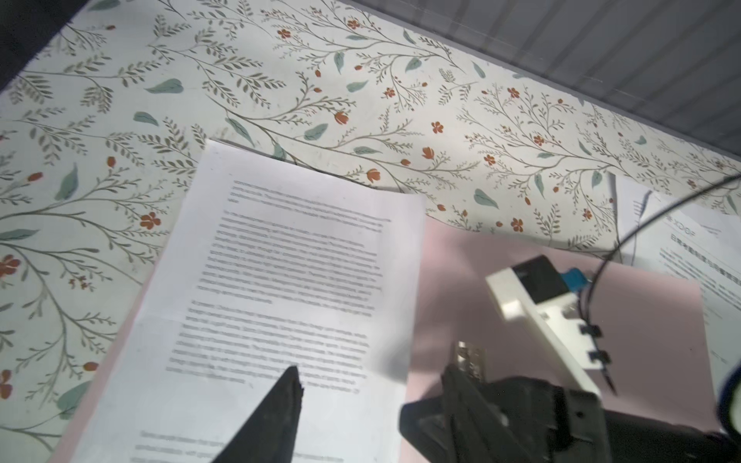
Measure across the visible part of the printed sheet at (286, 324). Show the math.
True size ~ 22.0 cm
Edges: (137, 302), (412, 344)
Apparent size = sqrt((412 - 137)**2 + (344 - 302)**2) = 278 px
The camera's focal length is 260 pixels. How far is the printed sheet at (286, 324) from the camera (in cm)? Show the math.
Depth = focal length * true size / apparent size = 260 * 22.0 / 278 = 20.6 cm
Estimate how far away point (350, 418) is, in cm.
20.1
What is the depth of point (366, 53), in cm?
33.3
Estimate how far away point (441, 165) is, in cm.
30.0
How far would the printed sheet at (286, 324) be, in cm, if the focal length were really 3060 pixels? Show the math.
Depth = focal length * true size / apparent size = 3060 * 22.0 / 278 = 242.2 cm
